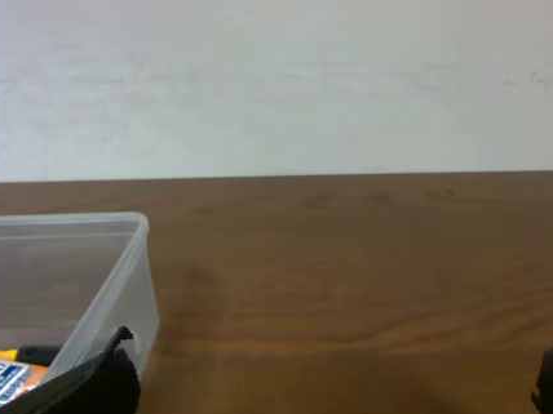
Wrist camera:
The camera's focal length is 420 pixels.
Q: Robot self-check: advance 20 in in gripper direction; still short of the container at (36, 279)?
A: No
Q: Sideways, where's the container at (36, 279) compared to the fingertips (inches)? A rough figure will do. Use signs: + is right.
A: -9
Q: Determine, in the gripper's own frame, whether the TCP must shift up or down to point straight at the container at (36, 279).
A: down
